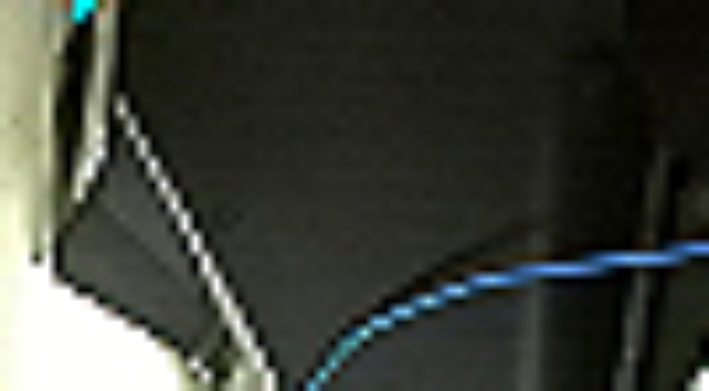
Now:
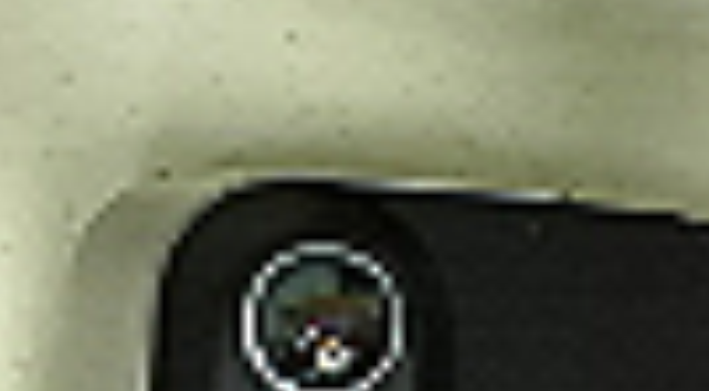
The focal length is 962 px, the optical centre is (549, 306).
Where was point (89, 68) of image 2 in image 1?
out of view
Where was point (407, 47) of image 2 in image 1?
out of view
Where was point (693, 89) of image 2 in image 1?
out of view
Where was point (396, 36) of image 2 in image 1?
out of view
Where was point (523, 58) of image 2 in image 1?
out of view
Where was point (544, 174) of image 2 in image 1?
out of view
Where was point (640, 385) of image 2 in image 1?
out of view
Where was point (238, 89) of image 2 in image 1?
out of view
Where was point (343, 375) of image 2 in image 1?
out of view
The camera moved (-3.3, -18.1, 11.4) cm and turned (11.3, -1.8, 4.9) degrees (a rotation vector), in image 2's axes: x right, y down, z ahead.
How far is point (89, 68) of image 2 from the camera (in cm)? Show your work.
Match in image 1: out of view, so can't triangulate
Depth by eye ≈ 57.6 cm
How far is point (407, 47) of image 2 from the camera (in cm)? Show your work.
Match in image 1: out of view, so can't triangulate
Depth by eye ≈ 66.3 cm
